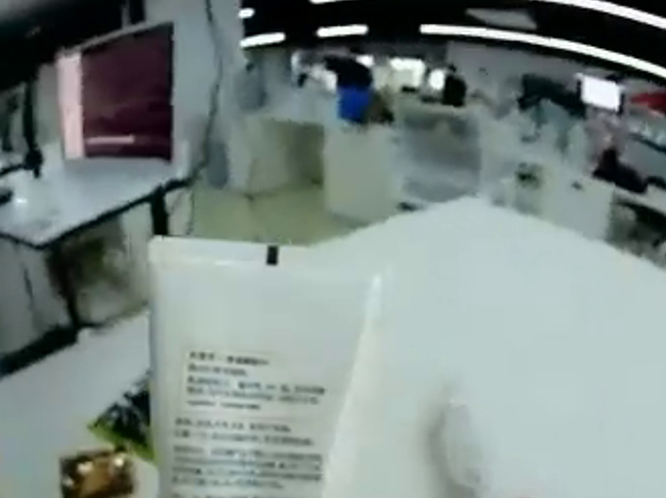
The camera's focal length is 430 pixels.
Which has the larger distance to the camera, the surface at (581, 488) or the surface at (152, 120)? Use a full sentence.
Comparing the surface at (152, 120) and the surface at (581, 488), the more distant object is the surface at (152, 120).

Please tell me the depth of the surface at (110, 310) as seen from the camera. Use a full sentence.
The camera sees the surface at (110, 310) at a depth of 177.6 cm.

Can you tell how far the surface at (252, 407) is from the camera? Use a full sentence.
The camera's distance to the surface at (252, 407) comes out to 8.7 cm.

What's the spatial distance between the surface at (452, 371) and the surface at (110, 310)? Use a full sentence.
The distance separating the surface at (452, 371) and the surface at (110, 310) is roughly 178.7 cm.

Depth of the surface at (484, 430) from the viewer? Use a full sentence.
In this image, the depth of the surface at (484, 430) is roughly 33.1 cm.

